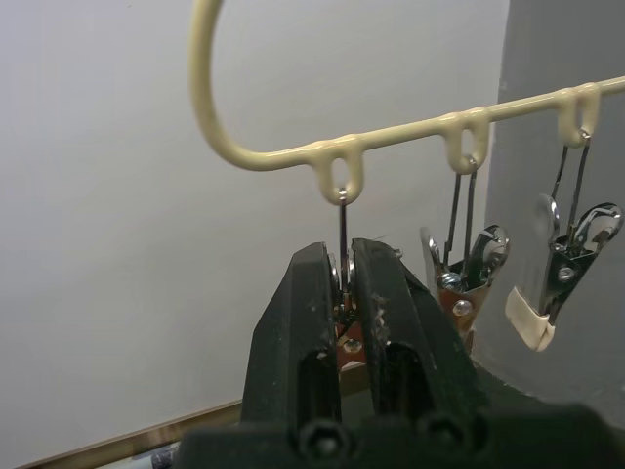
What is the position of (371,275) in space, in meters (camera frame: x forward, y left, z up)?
(0.083, -0.012, -0.010)

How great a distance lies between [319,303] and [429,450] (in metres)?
0.035

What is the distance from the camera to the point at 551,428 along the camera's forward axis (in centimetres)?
4.5

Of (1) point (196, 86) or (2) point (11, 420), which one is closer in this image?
(1) point (196, 86)

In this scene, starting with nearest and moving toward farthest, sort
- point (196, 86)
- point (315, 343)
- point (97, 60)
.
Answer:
1. point (315, 343)
2. point (196, 86)
3. point (97, 60)

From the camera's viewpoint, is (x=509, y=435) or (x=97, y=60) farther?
(x=97, y=60)

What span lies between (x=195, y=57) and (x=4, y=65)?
68.6 cm

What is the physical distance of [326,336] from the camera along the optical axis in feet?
0.223

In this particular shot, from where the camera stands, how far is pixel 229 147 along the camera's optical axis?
0.113m

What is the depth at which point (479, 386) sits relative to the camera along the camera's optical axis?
61 mm

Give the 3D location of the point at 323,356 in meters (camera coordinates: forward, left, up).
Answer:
(0.065, -0.002, -0.021)

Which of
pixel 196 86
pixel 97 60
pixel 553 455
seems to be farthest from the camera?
pixel 97 60

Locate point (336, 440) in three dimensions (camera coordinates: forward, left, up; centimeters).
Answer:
(4.6, -0.3, -2.6)

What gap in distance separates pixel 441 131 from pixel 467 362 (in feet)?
0.255

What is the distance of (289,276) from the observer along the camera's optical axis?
0.086 meters

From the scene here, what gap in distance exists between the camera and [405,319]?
2.76 inches

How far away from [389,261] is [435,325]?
0.022 metres

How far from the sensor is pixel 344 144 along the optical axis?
0.107 metres

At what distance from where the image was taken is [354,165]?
0.358 ft

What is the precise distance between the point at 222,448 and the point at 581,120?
165 millimetres

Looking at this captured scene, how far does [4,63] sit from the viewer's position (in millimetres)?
588

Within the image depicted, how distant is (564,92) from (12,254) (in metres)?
0.829

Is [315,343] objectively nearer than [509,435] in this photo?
No
